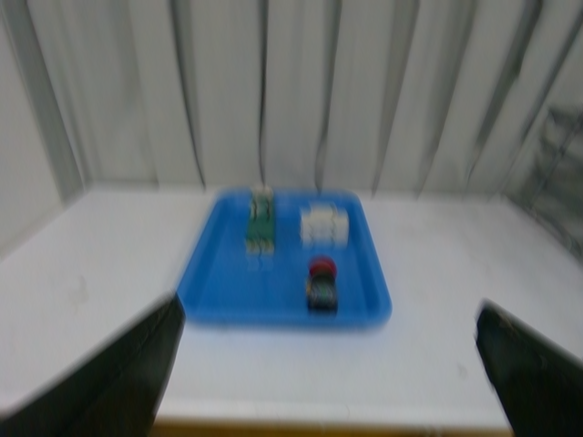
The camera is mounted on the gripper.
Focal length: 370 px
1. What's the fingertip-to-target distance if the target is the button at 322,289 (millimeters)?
Something like 352 mm.
